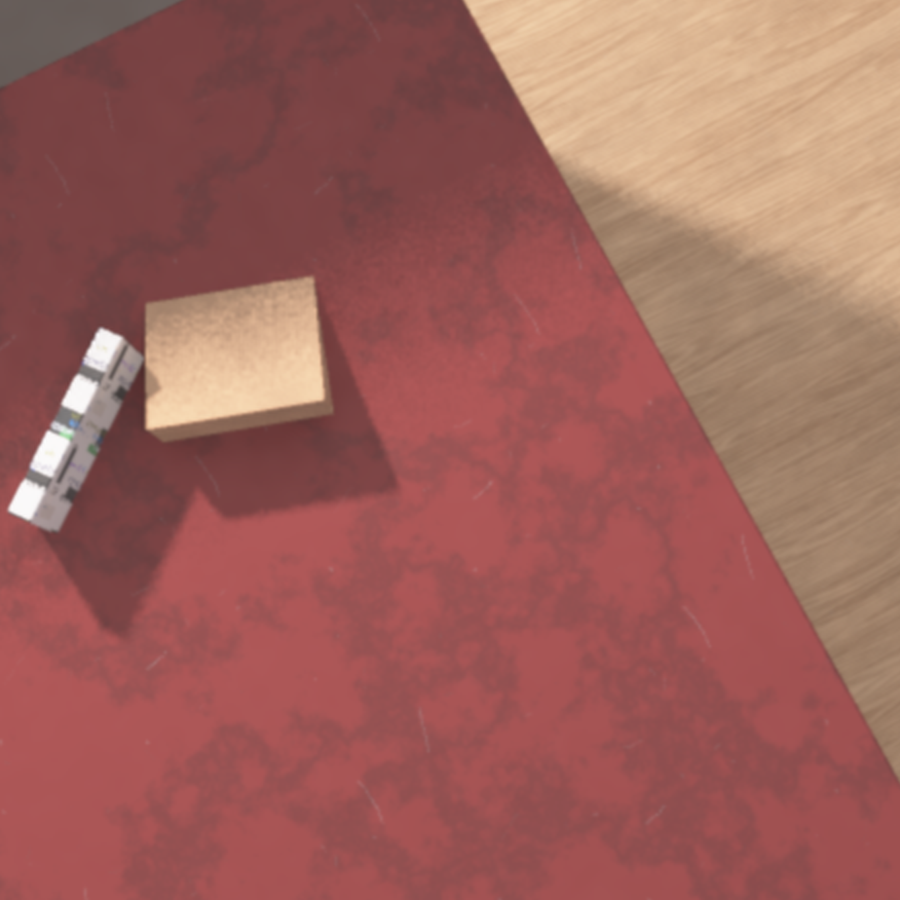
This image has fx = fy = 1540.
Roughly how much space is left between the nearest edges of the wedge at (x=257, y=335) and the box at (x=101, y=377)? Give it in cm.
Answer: 0.4 centimetres
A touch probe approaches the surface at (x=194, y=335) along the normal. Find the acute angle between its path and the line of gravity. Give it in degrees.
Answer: 24°
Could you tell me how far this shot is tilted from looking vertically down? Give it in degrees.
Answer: 11°
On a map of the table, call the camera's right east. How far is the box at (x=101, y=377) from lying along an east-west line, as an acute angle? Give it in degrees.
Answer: 66°
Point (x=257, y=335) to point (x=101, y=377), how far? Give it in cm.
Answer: 8.4 centimetres
